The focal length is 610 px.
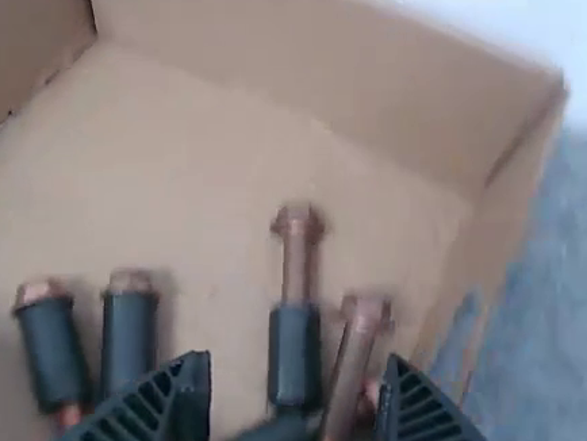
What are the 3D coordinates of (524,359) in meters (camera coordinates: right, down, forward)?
(0.084, 0.051, 0.225)

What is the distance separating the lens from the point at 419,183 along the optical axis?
0.256 m

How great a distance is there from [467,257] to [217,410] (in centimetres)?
10.3

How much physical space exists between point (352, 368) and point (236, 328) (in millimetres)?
45

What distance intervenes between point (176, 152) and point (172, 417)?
15.9cm

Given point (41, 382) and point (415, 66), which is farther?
point (415, 66)

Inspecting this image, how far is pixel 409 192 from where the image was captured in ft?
0.830

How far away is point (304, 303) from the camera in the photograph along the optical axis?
8.22 inches

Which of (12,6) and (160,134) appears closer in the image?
(12,6)

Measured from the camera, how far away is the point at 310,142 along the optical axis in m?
0.259

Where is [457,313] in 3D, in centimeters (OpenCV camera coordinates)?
(5.3, 3.0, 19.9)

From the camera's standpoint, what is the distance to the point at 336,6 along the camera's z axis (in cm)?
21.2

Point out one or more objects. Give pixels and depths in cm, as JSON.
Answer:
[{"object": "cardboard box", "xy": [221, 19], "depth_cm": 23.8}]

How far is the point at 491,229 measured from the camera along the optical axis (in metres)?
0.208

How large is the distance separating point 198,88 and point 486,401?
6.69 inches

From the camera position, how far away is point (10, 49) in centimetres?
22.8

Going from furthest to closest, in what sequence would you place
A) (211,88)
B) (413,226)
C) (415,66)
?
(211,88) > (413,226) > (415,66)

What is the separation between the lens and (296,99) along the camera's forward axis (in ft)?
0.843
